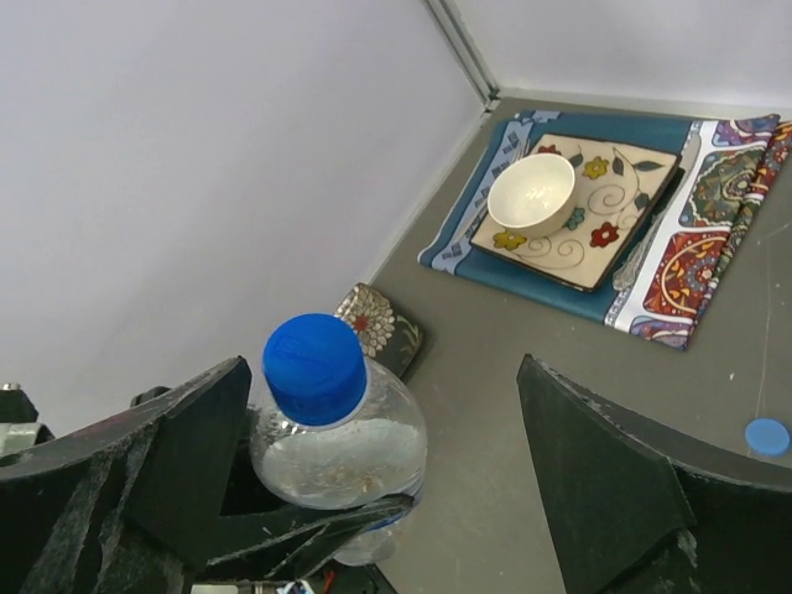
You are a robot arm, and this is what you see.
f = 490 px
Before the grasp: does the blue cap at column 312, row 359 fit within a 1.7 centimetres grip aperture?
Nope.

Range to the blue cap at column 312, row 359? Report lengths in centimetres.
13.9

